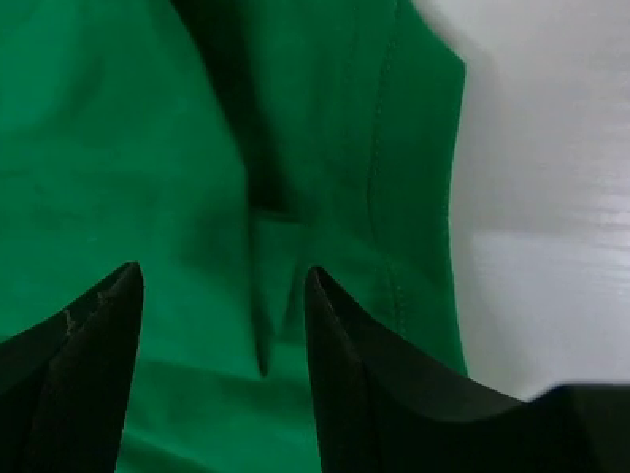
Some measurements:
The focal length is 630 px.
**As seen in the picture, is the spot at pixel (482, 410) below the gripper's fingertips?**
yes

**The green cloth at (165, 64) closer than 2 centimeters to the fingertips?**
no

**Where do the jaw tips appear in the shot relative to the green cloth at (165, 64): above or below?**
below

